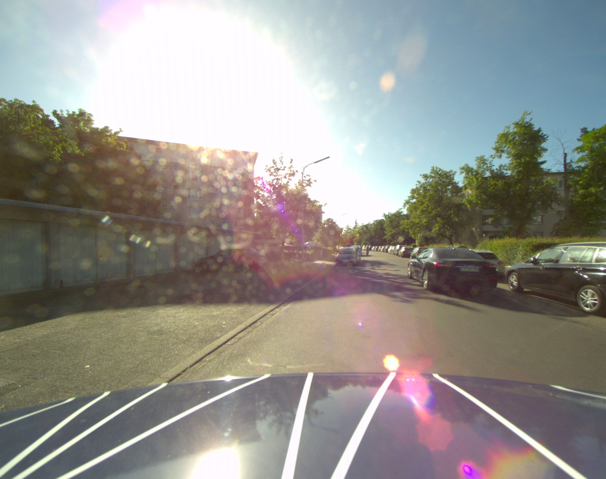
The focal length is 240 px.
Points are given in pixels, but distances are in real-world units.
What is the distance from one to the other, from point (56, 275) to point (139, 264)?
3.29m

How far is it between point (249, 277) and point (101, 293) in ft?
18.6

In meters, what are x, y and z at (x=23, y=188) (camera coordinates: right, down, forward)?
(-18.50, -3.31, 16.96)

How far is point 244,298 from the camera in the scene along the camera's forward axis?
7.81 meters

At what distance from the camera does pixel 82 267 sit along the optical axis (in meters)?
9.44

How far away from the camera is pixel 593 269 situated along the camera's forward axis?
5.14 metres

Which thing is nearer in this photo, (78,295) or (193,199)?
(78,295)

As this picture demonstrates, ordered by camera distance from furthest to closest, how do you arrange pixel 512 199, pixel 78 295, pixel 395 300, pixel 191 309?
pixel 512 199
pixel 78 295
pixel 395 300
pixel 191 309

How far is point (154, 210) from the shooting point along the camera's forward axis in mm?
32058

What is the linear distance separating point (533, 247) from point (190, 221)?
3807 centimetres

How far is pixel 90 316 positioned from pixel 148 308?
116cm

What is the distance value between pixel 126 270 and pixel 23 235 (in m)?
3.62

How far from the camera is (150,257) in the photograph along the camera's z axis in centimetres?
1236

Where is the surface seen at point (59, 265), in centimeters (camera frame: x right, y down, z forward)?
(-853, 95, 880)

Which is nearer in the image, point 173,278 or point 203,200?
point 173,278

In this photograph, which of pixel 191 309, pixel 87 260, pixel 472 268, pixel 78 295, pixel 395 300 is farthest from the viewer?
pixel 87 260

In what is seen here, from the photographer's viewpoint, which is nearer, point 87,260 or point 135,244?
point 87,260

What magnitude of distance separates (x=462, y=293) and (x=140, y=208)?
131 feet

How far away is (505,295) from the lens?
5.51 metres

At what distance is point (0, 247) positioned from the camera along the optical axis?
7.43m

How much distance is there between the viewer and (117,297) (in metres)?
8.24

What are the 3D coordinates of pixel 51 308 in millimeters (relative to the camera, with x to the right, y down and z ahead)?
(-6837, 1907, 6779)

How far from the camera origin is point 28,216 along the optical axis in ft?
26.0
